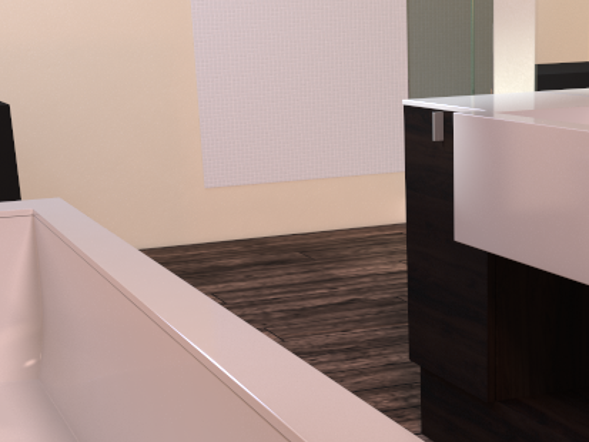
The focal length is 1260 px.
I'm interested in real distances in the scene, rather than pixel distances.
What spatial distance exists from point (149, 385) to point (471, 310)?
111 centimetres

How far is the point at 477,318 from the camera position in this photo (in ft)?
9.16

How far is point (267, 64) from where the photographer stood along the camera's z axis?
19.9 ft

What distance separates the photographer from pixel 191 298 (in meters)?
1.89

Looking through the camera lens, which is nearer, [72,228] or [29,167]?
[72,228]

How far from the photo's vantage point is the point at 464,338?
9.39ft

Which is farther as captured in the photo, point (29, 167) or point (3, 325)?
point (29, 167)

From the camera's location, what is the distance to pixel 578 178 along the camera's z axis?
7.24 ft

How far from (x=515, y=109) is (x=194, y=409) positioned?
1269mm

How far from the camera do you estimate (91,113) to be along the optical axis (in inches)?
229

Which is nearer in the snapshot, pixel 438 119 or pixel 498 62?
pixel 438 119

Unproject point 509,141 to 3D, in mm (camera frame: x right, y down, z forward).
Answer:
(410, -149, 2422)

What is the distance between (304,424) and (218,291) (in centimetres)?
373

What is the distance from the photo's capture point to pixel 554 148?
228 centimetres

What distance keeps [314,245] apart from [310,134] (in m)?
0.60

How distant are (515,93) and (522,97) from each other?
15cm

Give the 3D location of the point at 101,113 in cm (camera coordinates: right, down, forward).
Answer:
(-87, -48, 583)

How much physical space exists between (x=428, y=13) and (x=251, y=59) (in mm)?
855

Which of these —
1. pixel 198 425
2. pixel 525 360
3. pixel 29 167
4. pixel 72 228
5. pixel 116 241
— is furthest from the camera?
pixel 29 167

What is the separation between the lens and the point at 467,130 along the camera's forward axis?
258 cm

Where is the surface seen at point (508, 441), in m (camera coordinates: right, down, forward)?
(0.48, 0.49, 2.77)

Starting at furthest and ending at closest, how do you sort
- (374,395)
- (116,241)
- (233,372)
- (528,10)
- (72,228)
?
(374,395)
(528,10)
(72,228)
(116,241)
(233,372)
